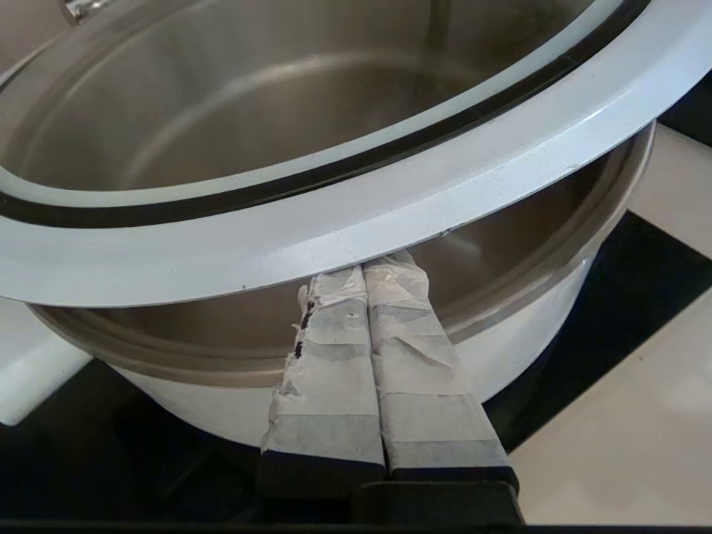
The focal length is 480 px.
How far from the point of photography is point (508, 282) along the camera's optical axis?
0.15 metres

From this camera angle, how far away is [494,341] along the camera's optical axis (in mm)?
179

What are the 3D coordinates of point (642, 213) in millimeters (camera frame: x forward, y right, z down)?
(319, 181, -34)

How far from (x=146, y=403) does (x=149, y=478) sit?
0.04m

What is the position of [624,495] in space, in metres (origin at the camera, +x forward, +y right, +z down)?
(0.230, 0.124, 0.106)

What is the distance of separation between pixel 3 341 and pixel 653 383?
12.39 inches

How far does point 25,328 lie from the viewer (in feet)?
0.66

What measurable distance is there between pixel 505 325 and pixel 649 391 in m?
0.14

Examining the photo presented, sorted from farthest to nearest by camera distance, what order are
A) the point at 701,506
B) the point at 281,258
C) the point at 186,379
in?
1. the point at 701,506
2. the point at 186,379
3. the point at 281,258

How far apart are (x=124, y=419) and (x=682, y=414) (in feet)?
0.97

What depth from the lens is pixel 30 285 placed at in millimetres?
123

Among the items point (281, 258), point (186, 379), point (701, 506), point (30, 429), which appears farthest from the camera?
point (30, 429)

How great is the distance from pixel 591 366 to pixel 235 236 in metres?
0.23

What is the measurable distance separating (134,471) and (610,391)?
256mm

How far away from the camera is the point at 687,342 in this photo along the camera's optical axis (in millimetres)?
268

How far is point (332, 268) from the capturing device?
0.368 ft

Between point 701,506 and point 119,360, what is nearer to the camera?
point 119,360

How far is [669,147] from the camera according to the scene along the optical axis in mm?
350

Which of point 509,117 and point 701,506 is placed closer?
point 509,117

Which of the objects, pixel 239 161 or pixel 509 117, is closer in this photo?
pixel 509 117

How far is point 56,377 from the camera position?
0.21 meters

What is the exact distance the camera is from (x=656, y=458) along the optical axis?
23.7cm

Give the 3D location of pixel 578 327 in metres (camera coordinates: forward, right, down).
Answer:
(0.277, 0.124, 0.034)
